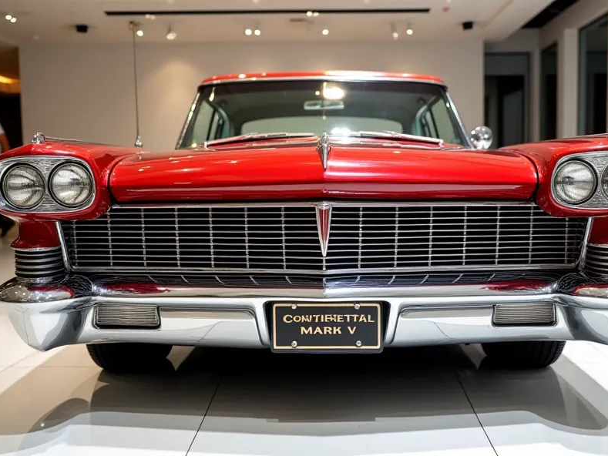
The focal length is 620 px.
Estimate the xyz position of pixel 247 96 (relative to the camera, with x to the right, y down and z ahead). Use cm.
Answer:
(-28, -66, 311)

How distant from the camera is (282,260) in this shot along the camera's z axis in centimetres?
192

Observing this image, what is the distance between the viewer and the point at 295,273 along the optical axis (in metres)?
1.90

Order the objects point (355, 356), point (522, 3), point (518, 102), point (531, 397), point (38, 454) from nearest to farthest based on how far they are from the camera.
point (38, 454)
point (531, 397)
point (355, 356)
point (522, 3)
point (518, 102)

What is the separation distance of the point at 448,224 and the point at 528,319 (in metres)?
0.37

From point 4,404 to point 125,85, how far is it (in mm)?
9495

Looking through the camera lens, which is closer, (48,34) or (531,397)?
(531,397)

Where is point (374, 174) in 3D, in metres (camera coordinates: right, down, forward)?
(0.21, -0.16, 1.81)

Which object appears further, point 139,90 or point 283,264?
point 139,90

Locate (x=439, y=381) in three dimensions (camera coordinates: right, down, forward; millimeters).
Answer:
(511, 579, 2317)

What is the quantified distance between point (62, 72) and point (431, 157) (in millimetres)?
10519

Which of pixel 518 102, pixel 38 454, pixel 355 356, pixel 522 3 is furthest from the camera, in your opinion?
pixel 518 102

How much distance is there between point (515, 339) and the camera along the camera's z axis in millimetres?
1881

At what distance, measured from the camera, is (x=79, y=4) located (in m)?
8.51

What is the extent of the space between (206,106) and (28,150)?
1308mm

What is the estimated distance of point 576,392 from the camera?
7.24 ft

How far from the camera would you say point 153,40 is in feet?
34.7

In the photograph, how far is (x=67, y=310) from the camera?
1877 millimetres

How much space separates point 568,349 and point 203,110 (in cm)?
208

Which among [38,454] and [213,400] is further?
[213,400]

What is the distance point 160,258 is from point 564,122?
9.86 metres

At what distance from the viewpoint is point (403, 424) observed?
195 cm

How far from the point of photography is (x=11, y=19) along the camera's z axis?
30.7 ft
